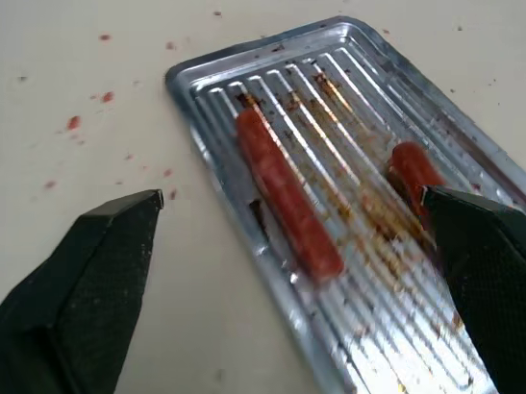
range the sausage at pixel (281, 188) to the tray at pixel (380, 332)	8 centimetres
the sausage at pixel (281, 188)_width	2 centimetres
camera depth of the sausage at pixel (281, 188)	19 centimetres
